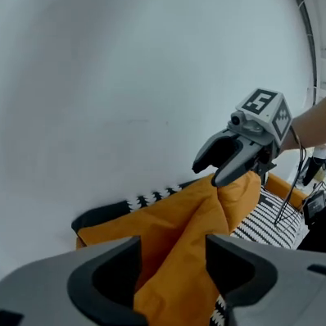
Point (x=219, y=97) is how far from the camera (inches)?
The camera is 18.8 in from point (x=219, y=97).
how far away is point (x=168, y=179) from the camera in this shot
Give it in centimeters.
Its depth is about 54.9 cm.
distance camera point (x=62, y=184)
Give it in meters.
About 0.319 m.
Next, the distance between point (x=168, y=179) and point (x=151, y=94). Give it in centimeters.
Straight line: 34.4 cm.
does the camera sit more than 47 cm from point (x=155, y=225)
nope
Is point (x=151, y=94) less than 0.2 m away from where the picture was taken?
nope
